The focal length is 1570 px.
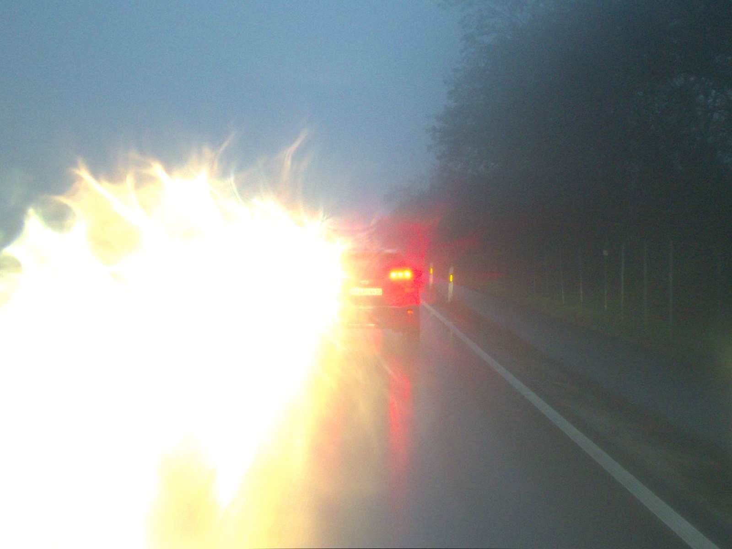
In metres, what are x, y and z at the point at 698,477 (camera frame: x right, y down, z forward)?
(2.36, 1.44, 11.13)

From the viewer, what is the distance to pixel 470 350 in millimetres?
23878

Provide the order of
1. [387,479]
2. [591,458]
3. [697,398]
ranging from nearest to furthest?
1. [697,398]
2. [591,458]
3. [387,479]

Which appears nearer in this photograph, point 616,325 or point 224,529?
point 224,529

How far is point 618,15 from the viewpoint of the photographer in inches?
1211

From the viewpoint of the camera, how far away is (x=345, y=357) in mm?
23899

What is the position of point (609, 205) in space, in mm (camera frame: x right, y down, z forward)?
(7805, -2196, 50206)

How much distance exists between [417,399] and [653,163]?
19819 mm

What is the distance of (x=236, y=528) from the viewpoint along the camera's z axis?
28.0 ft

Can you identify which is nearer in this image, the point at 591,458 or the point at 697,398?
the point at 697,398

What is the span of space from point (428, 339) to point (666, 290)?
1559cm

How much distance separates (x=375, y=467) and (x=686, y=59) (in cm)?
1023

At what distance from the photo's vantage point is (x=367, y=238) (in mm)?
23875

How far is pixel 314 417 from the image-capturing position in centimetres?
2393

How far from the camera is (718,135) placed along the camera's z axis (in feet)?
117

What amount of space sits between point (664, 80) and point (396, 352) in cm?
838

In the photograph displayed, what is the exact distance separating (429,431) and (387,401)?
81 centimetres

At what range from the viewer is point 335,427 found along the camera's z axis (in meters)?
23.9

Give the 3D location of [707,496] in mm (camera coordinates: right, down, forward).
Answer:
(2193, 1419, 10067)

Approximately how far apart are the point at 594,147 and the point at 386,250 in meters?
14.4

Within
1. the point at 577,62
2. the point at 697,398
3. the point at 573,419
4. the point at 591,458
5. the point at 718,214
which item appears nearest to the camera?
the point at 697,398

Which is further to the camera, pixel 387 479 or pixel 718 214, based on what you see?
pixel 718 214

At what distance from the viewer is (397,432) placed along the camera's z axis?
2394 centimetres
